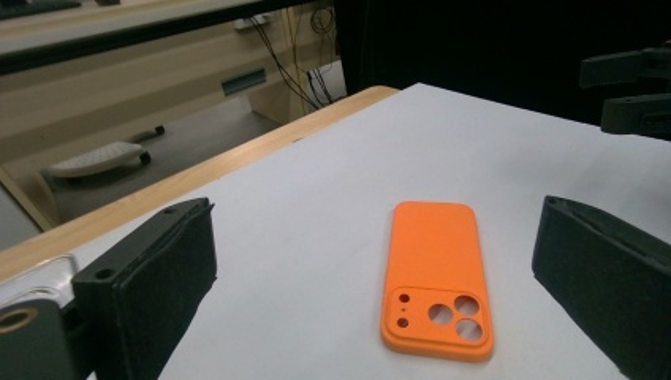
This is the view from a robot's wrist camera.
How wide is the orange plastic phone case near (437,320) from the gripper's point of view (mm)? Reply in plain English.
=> The estimated width of the orange plastic phone case near (437,320) is 74mm.
